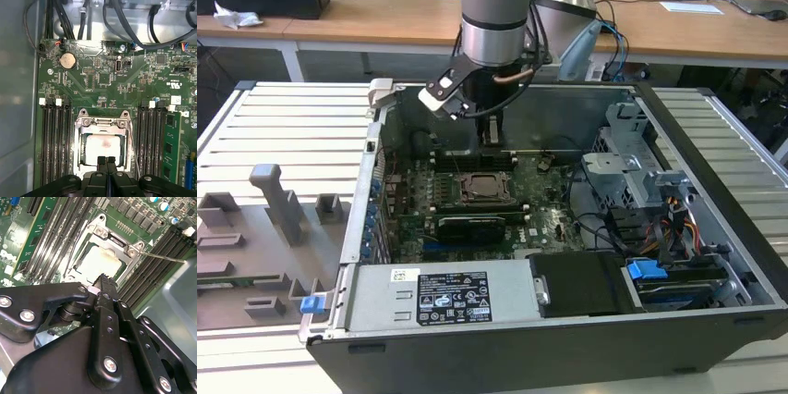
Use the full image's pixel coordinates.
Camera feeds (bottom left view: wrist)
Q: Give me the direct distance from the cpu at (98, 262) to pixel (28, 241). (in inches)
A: about 3.2 in
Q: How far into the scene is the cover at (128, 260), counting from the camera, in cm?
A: about 19.9 cm
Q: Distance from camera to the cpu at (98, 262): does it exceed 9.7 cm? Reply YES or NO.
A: YES
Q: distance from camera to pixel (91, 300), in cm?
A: about 11.8 cm
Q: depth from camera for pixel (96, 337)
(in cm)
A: about 7.5 cm
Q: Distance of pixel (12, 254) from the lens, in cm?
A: about 19.6 cm
